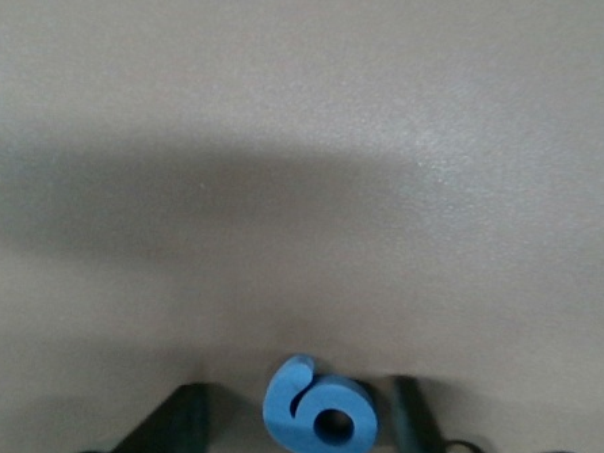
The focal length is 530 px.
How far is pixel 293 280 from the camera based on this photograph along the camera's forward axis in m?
0.147

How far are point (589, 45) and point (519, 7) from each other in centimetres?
2.3

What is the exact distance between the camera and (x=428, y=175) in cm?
14.4

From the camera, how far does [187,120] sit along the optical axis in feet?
0.470

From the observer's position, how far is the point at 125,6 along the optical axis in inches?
5.54

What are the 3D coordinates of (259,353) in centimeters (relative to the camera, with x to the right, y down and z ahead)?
(-1.2, 3.5, 14.9)

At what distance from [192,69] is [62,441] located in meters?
0.110

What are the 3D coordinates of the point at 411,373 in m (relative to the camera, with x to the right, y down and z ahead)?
(0.031, 0.042, 0.149)

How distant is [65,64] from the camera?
14.3 centimetres

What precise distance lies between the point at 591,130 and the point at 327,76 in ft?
0.249

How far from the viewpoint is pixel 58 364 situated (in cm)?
15.0

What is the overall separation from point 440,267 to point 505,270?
1.9 centimetres

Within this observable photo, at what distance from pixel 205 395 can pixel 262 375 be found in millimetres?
17

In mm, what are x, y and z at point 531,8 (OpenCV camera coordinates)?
(63, -60, 139)

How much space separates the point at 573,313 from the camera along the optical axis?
0.146 m

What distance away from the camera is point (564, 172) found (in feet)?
0.468

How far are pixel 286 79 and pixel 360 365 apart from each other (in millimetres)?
82

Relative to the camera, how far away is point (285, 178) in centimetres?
14.4
